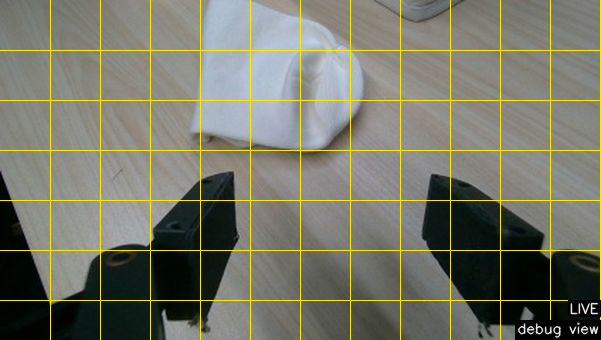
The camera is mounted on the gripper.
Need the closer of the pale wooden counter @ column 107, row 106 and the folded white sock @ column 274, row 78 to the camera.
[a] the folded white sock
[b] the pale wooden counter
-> a
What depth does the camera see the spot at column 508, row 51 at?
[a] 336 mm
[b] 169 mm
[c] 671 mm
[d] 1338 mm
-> b
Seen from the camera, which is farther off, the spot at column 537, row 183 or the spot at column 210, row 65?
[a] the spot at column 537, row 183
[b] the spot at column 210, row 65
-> b
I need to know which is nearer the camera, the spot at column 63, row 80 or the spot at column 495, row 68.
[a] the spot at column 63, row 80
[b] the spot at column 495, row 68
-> b
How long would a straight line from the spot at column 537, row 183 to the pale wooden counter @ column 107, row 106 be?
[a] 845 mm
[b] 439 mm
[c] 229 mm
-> c
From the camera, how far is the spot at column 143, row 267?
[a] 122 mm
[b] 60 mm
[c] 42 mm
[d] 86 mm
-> b
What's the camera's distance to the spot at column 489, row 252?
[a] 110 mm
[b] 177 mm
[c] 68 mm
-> c
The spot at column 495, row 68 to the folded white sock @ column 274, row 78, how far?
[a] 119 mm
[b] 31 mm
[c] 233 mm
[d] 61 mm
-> a
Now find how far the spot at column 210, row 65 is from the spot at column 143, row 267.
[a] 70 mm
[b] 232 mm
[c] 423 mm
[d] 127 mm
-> d
